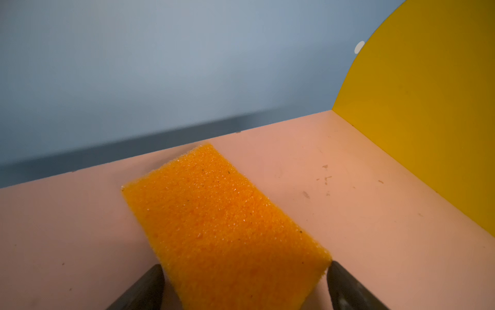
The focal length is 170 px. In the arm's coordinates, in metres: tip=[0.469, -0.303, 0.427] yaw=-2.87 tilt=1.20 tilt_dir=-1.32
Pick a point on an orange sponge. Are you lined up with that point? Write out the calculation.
Orange sponge: pixel (239, 258)
Spot straight below the gripper: (242, 272)
Error right in the picture ~ -0.002 m
Error up in the picture ~ 0.006 m
Picture right, in the arm's axes = (cos(yaw), sin(yaw)) = (cos(-2.87), sin(-2.87)) = (-0.963, -0.268)
Picture up, in the arm's axes = (-sin(yaw), cos(yaw)) = (0.268, -0.963)
Move = error right * picture right + error up * picture up = -0.002 * (-0.963, -0.268) + 0.006 * (0.268, -0.963) = (0.004, -0.005) m
New position = tip + move = (0.469, -0.303) + (0.004, -0.005) = (0.473, -0.308) m
Distance to move = sqrt(0.004**2 + (-0.005)**2) = 0.006 m
Lined up (within 0.02 m)? 0.006 < 0.02, so yes
